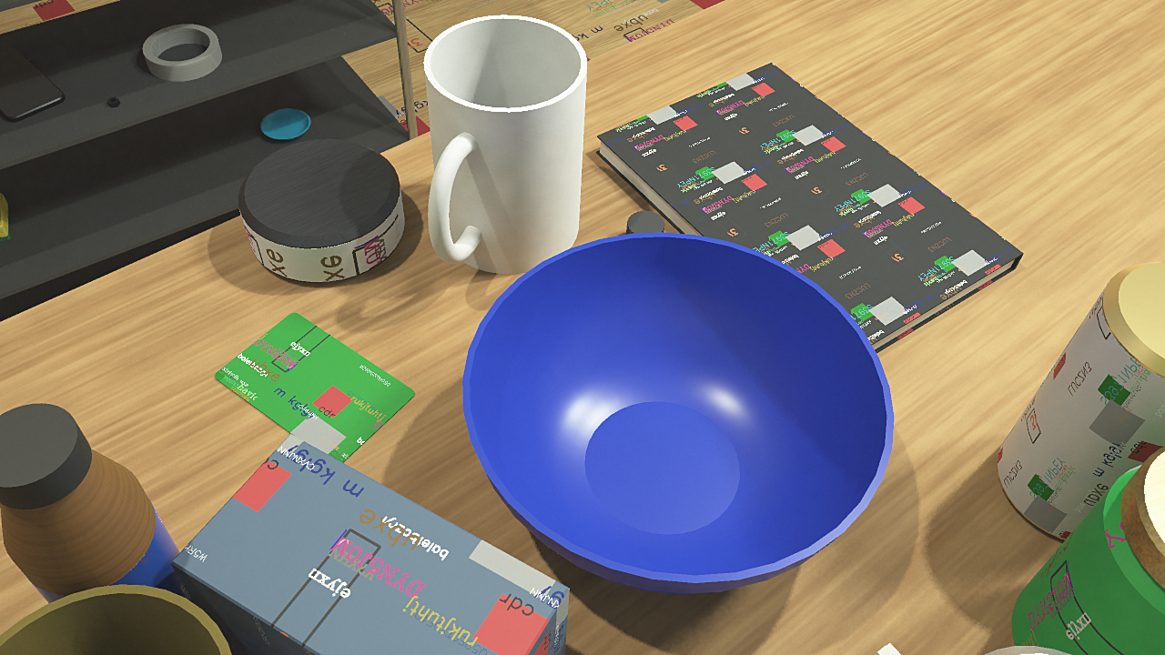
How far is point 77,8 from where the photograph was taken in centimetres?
208.2

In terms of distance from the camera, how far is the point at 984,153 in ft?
2.06

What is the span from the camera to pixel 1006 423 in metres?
0.49

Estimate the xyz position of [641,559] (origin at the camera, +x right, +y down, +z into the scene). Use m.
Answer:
(0.025, 0.099, 0.425)

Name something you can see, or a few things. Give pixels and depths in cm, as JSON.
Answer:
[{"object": "mug", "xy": [505, 147], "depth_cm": 47.6}, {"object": "card", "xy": [315, 387], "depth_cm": 48.9}]

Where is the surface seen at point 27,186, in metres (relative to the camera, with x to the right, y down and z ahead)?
(-0.807, -0.204, 1.448)

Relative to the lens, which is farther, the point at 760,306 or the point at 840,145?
the point at 840,145

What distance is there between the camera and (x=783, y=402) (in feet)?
1.55

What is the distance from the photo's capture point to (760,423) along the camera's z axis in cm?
47.5

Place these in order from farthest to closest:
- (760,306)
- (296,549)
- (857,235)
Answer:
(857,235) → (760,306) → (296,549)

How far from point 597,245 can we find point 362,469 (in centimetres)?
15.1

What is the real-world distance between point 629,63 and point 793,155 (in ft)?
0.47

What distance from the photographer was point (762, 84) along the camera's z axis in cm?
64.1

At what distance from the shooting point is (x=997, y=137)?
0.64 meters

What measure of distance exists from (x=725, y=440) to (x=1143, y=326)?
18.3 cm

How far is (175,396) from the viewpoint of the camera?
483mm

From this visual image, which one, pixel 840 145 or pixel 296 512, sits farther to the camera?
pixel 840 145

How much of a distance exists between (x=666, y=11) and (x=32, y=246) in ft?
4.46
